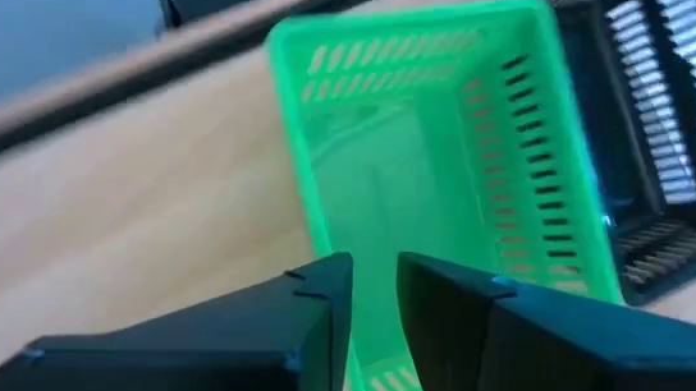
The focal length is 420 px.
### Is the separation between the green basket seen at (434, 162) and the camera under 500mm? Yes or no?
yes

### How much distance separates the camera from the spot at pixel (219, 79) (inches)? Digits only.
7.9

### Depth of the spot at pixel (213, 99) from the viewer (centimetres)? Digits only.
19.8

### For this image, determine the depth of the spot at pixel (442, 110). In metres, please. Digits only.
0.232

